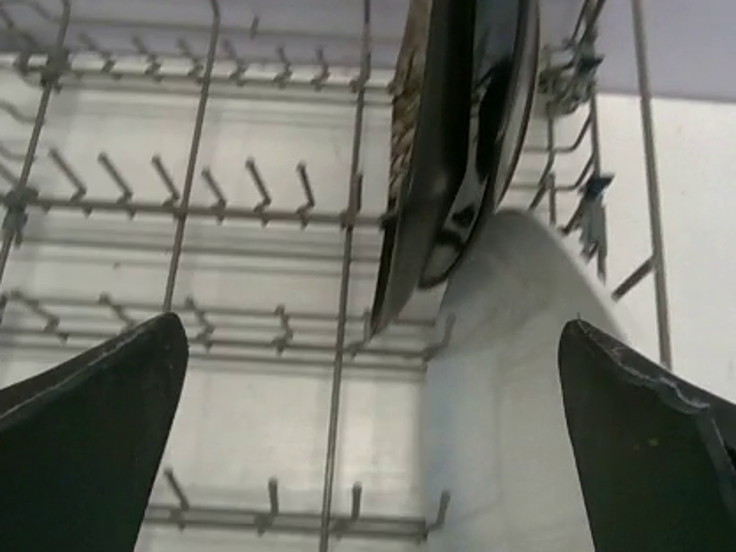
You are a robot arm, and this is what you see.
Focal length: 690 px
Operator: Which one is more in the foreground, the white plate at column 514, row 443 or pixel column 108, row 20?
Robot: The white plate at column 514, row 443.
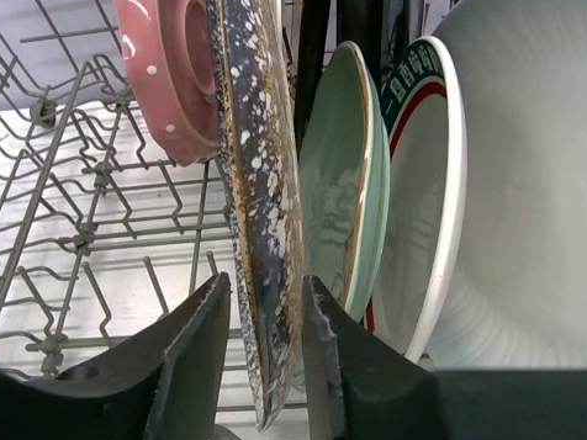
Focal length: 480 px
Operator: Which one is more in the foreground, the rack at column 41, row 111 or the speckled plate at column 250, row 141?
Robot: The speckled plate.
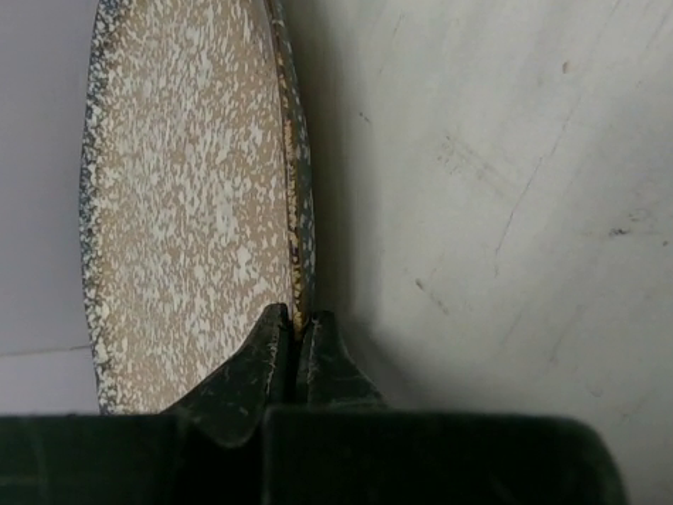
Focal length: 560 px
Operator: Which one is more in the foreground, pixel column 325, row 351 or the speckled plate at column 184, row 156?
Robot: Pixel column 325, row 351.
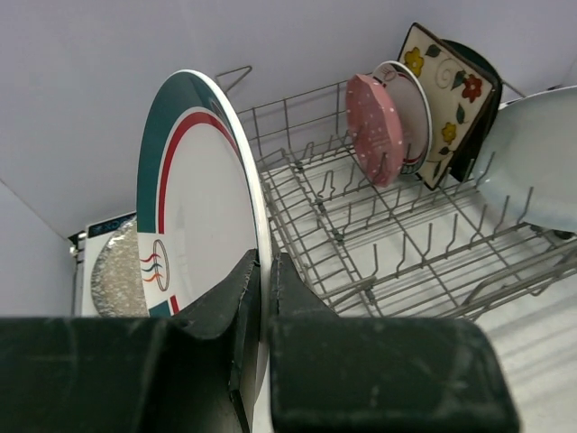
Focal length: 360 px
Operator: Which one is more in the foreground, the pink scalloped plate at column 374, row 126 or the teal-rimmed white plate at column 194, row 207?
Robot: The teal-rimmed white plate.
